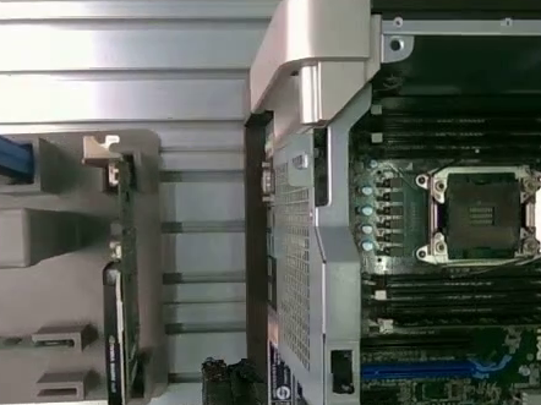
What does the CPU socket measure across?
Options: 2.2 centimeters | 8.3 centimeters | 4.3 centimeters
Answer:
8.3 centimeters
